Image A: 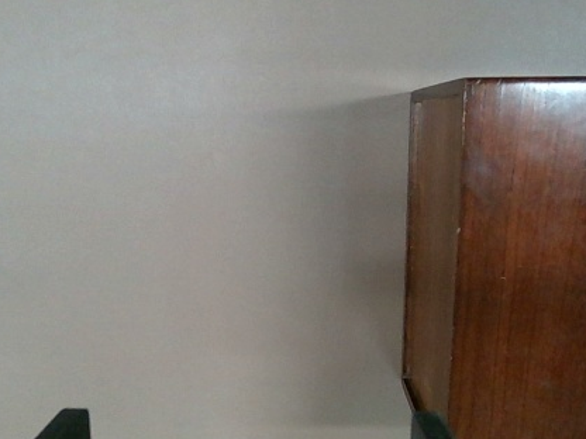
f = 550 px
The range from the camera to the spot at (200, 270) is 647 millimetres.
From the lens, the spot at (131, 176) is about 629 millimetres away.
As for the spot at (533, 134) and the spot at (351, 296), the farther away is the spot at (351, 296).
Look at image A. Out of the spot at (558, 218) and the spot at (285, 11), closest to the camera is the spot at (558, 218).
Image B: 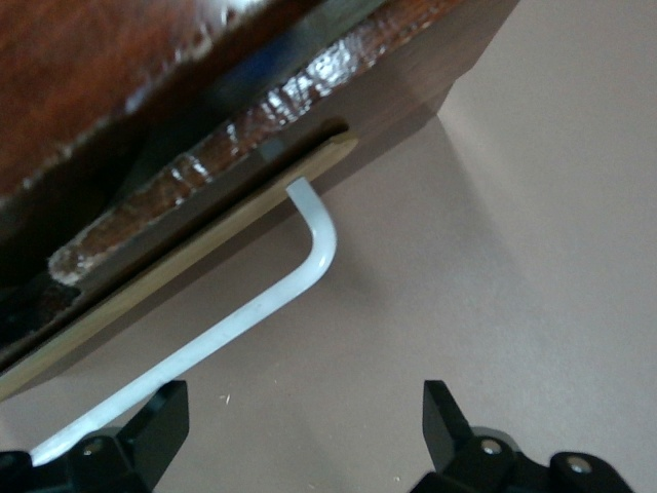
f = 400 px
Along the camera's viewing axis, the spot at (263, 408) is 290 millimetres out.
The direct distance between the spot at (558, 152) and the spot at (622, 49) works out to 76 millimetres.
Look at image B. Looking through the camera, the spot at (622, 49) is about 257 millimetres away.
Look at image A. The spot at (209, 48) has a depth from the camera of 603 millimetres.
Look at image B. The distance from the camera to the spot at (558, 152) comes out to 263 millimetres.
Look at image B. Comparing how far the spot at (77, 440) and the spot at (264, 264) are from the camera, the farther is the spot at (264, 264).
